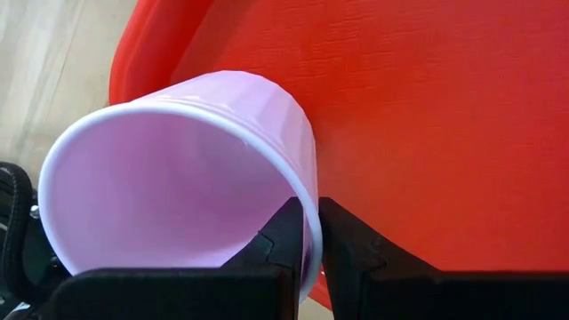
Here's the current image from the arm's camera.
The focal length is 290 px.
* **pale lilac cup (x, y):** (178,178)
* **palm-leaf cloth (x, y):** Not found.
